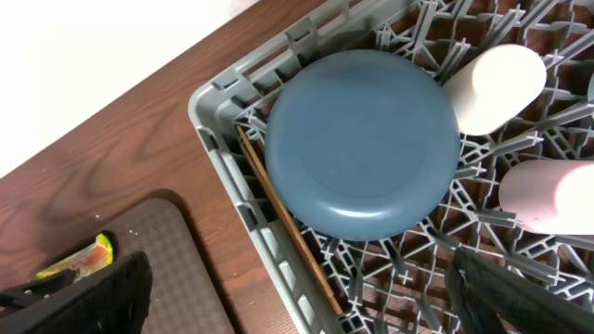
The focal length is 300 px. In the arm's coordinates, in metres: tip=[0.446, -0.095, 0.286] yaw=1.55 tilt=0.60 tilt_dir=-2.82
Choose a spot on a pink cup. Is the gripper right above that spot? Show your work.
Pink cup: pixel (548, 186)
Where the gripper would land: (341, 229)
Gap right in the image ≈ 0.172 m
Gap up in the image ≈ 0.040 m
Image right, in the arm's axes = (cos(yaw), sin(yaw)) = (cos(1.55), sin(1.55)) = (0.021, 1.000)
Image up, in the arm's axes = (-sin(yaw), cos(yaw)) = (-1.000, 0.021)
Move = gap right · image right + gap up · image up = 0.172 · (0.021, 1.000) + 0.040 · (-1.000, 0.021) = (-0.036, 0.173) m
Target = tip + move = (0.446, -0.095) + (-0.036, 0.173) = (0.410, 0.078) m
Distance to move = √((-0.036)² + 0.173²) = 0.177 m
Lined up (within 0.02 m)? 0.177 ≥ 0.02, so no
